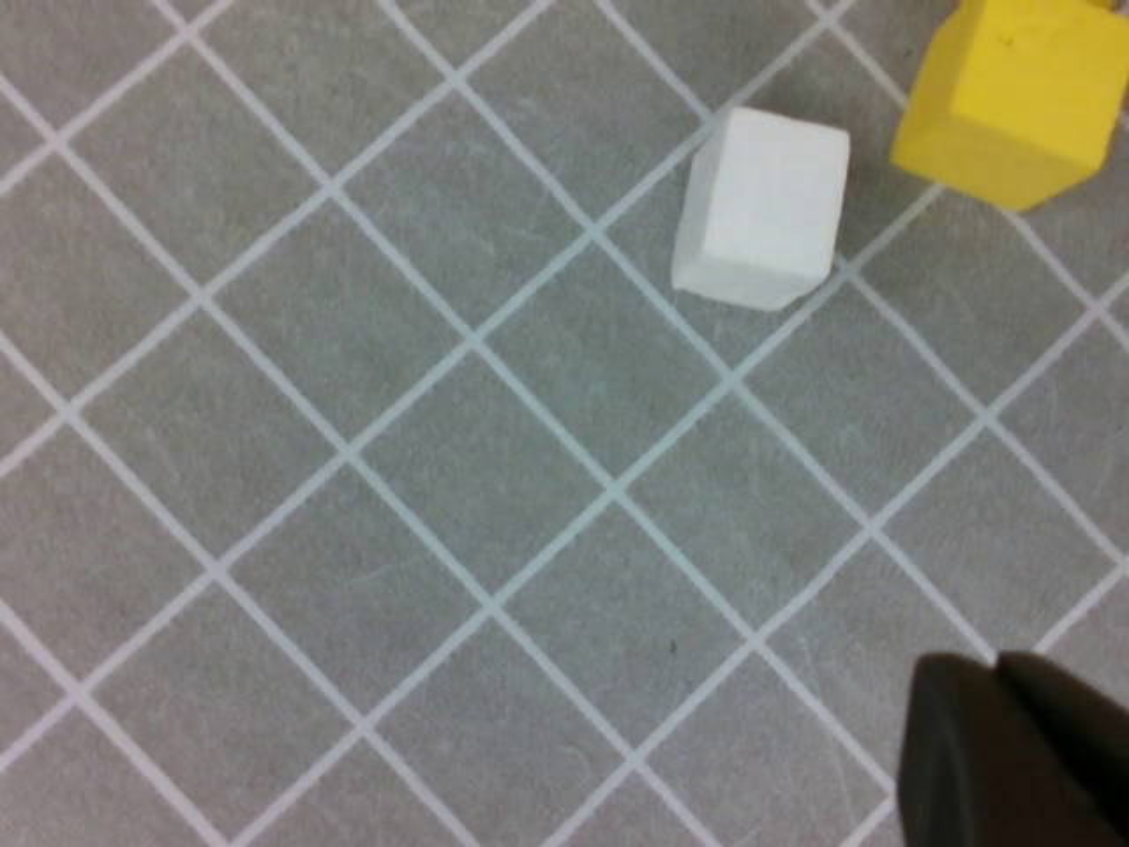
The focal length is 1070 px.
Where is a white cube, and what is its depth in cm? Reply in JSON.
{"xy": [762, 207], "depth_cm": 21.8}
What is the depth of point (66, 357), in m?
0.24
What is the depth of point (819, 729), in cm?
24.9
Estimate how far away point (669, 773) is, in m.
0.24
